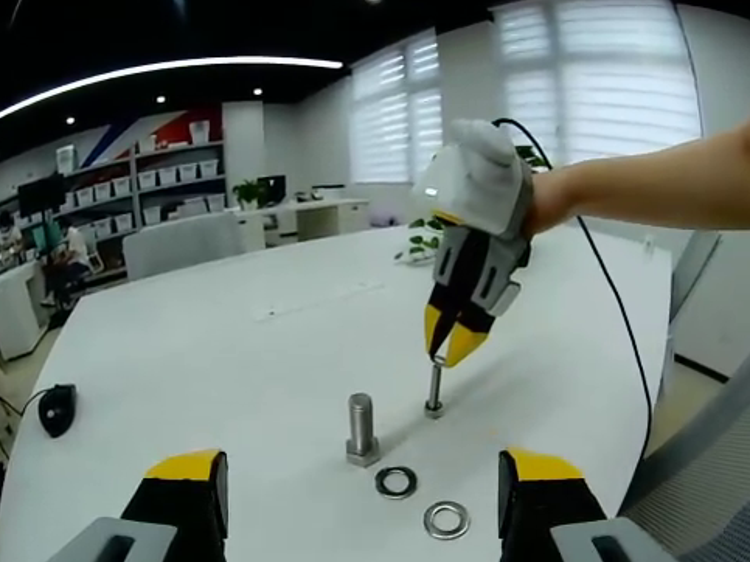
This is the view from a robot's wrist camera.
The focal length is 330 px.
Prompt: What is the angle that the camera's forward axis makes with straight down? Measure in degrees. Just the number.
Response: 72

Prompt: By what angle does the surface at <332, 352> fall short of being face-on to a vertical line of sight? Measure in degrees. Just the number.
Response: 0

